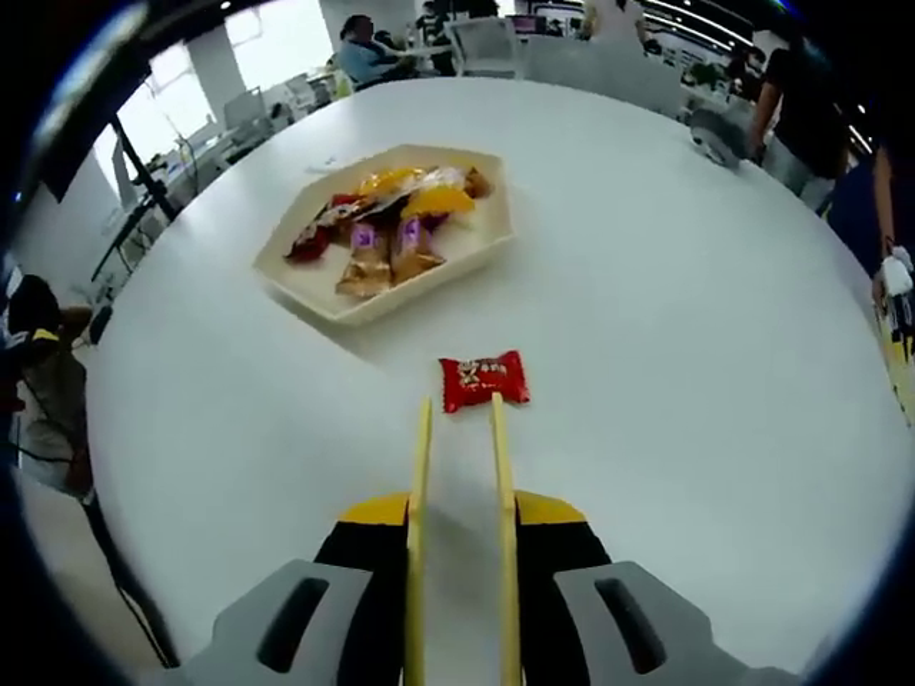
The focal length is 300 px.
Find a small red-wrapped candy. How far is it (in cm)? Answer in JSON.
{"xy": [472, 382], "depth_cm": 15.0}
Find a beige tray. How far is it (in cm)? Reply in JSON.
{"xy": [472, 239], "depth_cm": 20.7}
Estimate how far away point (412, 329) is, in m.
0.182
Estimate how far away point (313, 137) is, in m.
0.429
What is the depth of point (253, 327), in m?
0.199
